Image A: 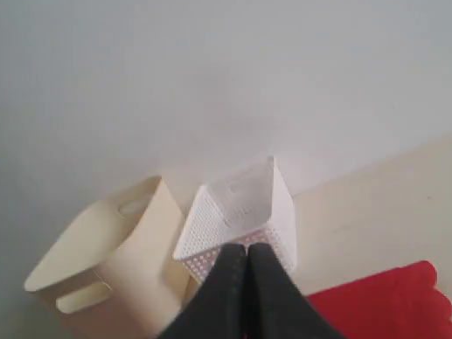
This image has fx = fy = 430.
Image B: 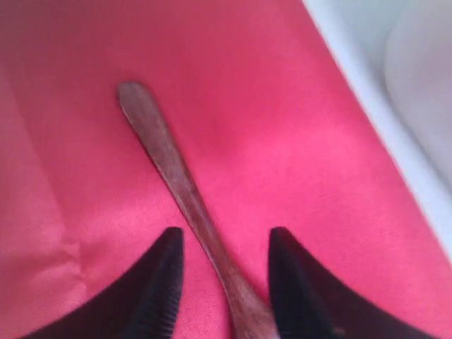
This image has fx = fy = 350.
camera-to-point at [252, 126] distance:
0.157 m.
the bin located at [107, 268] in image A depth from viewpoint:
0.541 m.
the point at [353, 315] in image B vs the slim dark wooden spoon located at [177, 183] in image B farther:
The slim dark wooden spoon located at [177, 183] in image B.
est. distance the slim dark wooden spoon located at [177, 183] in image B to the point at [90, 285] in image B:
0.053 m.
